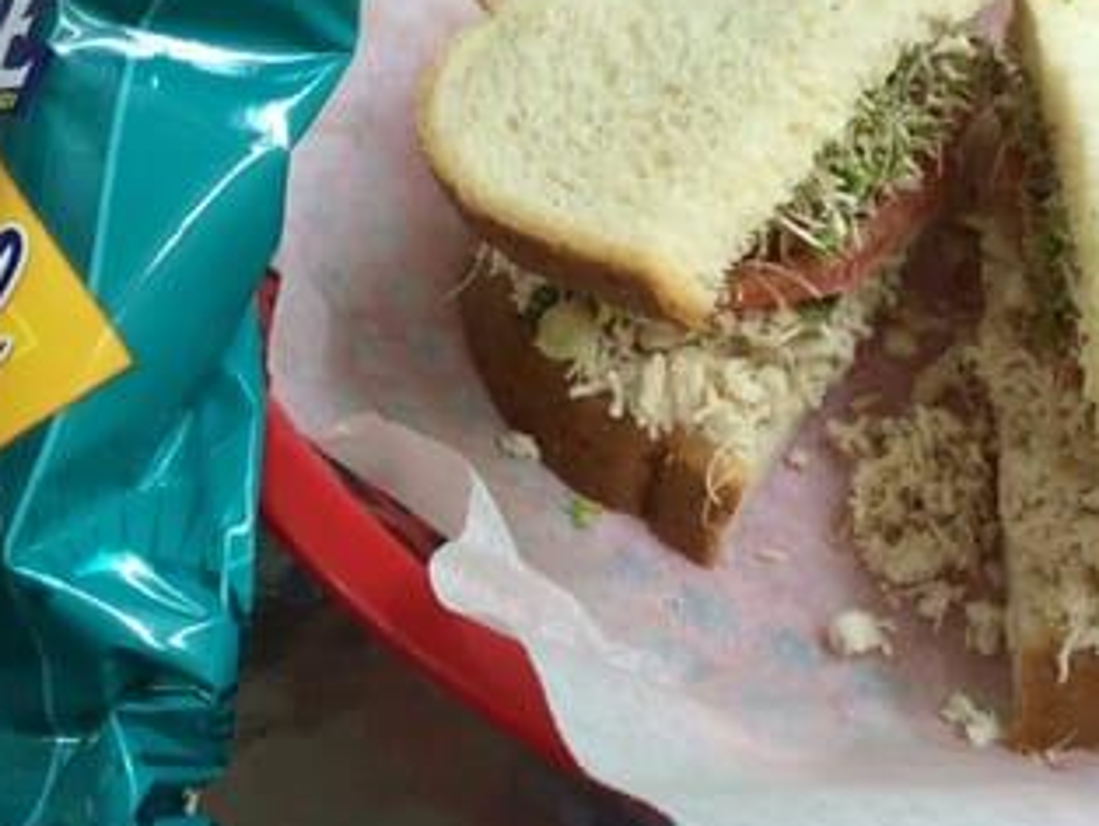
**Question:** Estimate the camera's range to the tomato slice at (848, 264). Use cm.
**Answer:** 49.7

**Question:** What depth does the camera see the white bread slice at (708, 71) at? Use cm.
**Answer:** 50.0

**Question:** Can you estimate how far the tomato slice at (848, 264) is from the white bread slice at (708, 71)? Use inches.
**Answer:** 1.6

